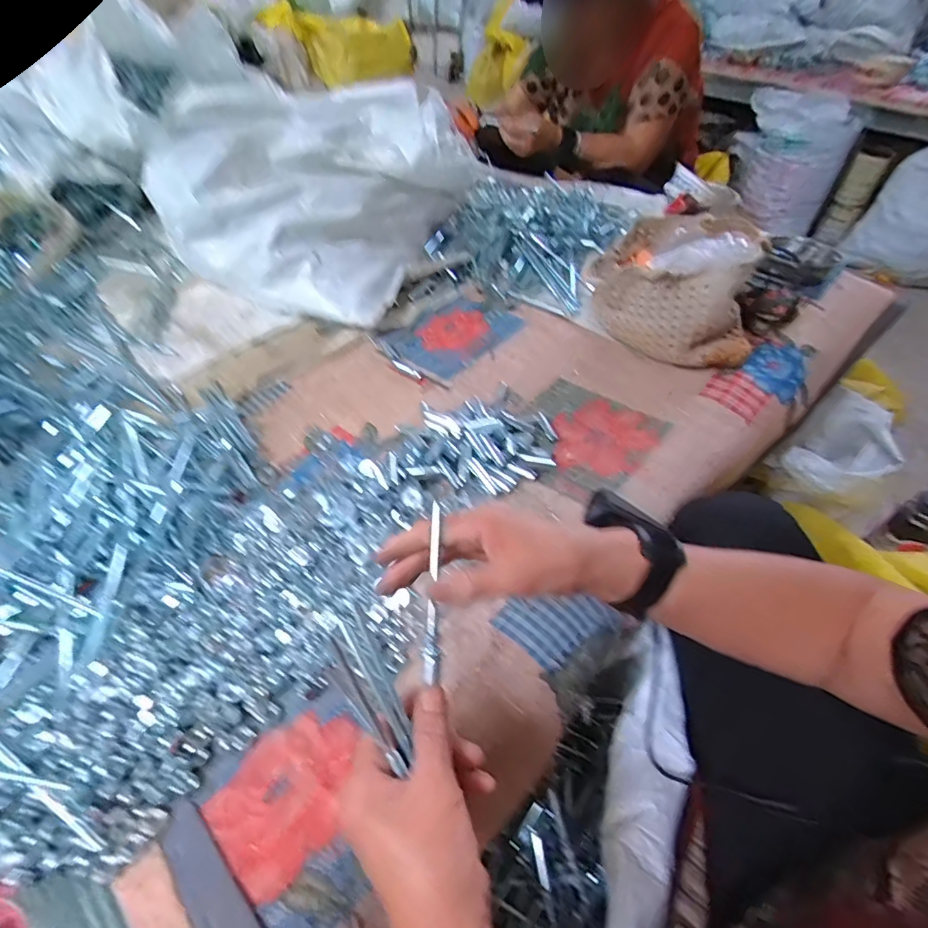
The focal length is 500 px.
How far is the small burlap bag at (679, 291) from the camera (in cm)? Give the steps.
Edge pixels: (589, 269), (753, 269)
Real size ≈ 21.4 cm
Apparent size = 753 − 589 = 164 px
Depth = focal length × real size / apparent size = 500 × 21.4 / 164 = 65.2 cm
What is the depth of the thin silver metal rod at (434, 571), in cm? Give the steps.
Edge pixels: (433, 502), (430, 687)
Real size ≈ 12.1 cm
Apparent size = √((433 − 430)² + (687 − 502)²) = 185 px
Depth = focal length × real size / apparent size = 500 × 12.1 / 185 = 32.7 cm
